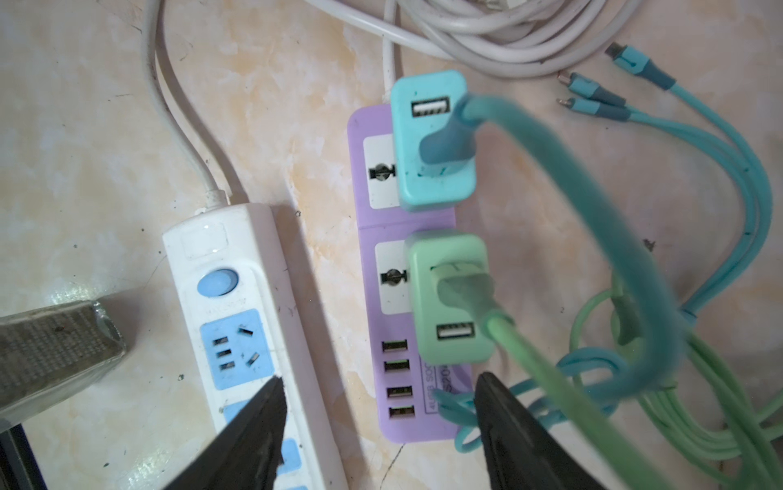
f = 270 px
how much to move the arm left or right and up or down so it lines up with the purple power strip
Answer in a sentence.
=> 0.6 centimeters right and 3.0 centimeters up should do it.
To have my jaws aim straight at the teal charger plug at <436, 184>, which way in my camera view: up or down? Answer in a sentence.
=> Shift up.
left/right distance from the fingertips to the teal charger plug at <436, 184>
Tell me briefly.
=> About 2.0 centimeters right.
Given the gripper's current pointing direction, how far ahead of the fingertips is the purple power strip? Tell me briefly.
=> Around 6.2 centimeters to go.
How far to go forward till I'm level with the teal charger plug at <436, 184>? Tell me briefly.
=> Roughly 2.5 centimeters ahead of the tips.
